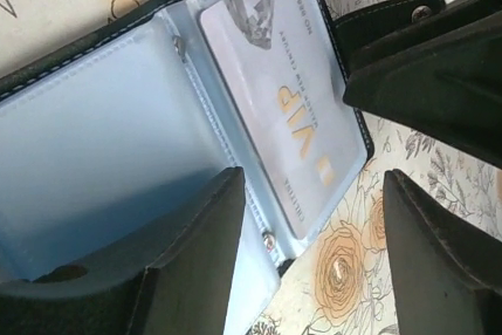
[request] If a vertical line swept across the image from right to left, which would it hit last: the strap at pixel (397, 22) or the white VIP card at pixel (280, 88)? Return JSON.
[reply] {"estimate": "the white VIP card"}
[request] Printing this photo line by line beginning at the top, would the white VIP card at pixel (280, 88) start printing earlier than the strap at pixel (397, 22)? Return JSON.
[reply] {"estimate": "no"}
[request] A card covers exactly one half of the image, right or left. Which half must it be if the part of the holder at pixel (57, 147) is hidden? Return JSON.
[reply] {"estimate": "left"}
